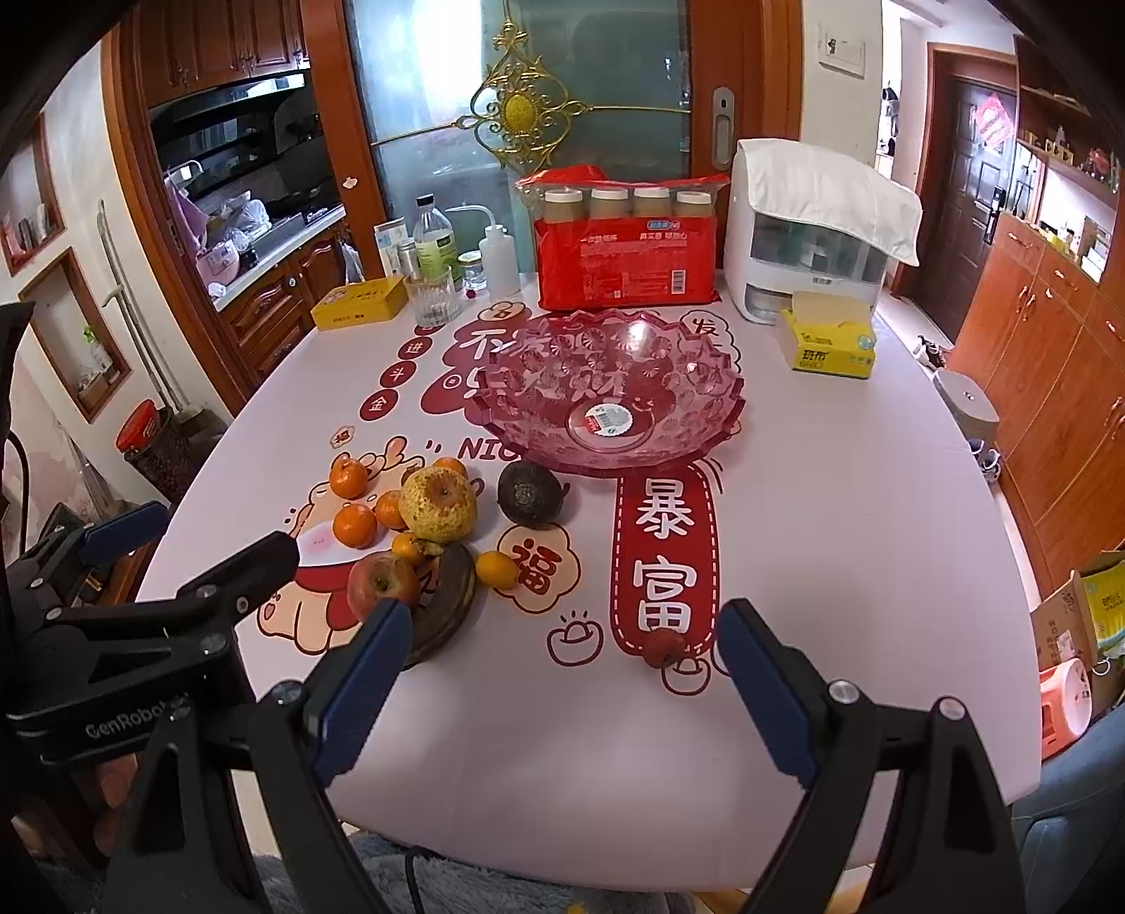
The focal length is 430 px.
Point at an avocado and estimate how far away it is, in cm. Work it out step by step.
Pixel: (529, 493)
Edges: (499, 480), (560, 510)
Apparent span = √((560 - 499)² + (510 - 480)²) = 68 px
Actual span ≈ 6.2 cm
Distance from the camera = focal length × actual span / apparent span = 430 × 6.2 / 68 = 39.2 cm
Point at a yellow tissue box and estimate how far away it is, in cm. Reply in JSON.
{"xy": [841, 347], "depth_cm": 48.3}
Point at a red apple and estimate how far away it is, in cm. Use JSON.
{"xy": [380, 576], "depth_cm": 31.9}
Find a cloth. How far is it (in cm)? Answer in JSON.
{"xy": [799, 182], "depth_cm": 40.7}
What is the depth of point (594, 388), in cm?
52.2
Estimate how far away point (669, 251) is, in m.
0.574
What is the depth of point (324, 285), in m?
1.590
